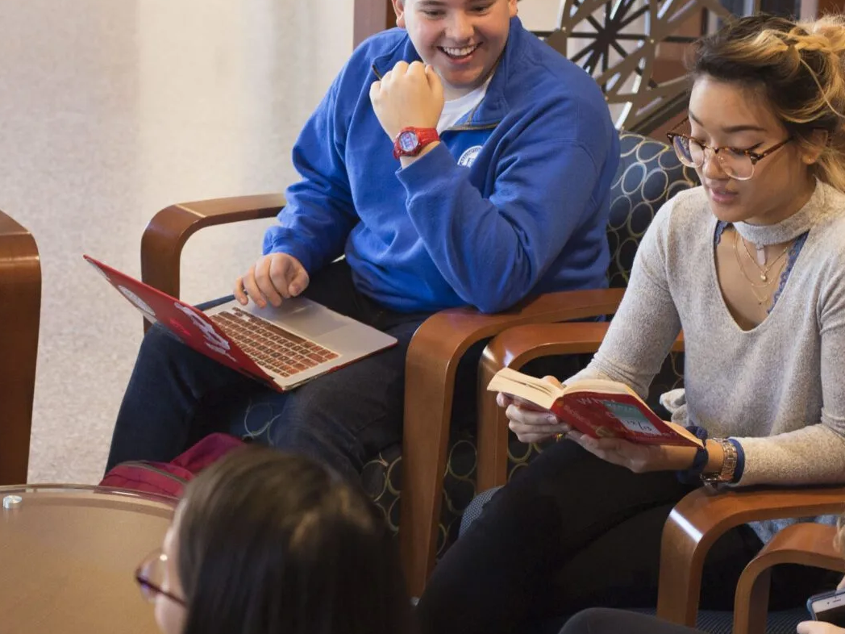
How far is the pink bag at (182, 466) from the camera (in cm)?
252.7
